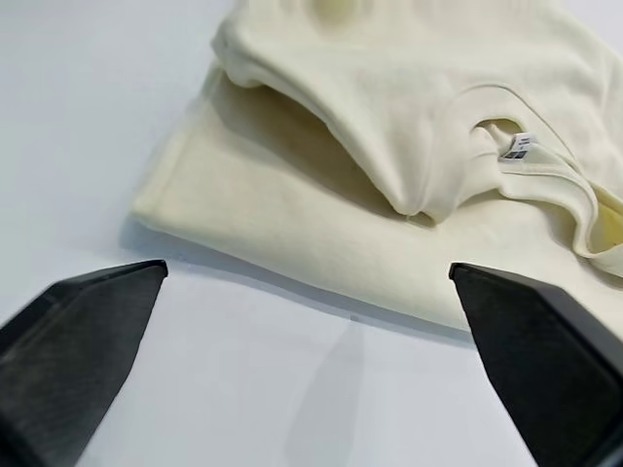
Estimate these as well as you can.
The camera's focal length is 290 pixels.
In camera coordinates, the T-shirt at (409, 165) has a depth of 11.8 centimeters.
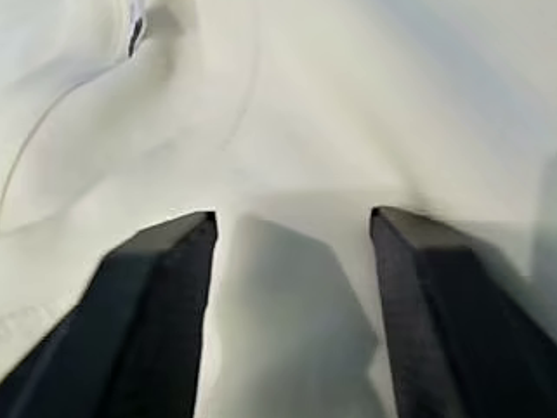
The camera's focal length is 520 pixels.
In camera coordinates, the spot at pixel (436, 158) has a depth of 9.6 centimeters.
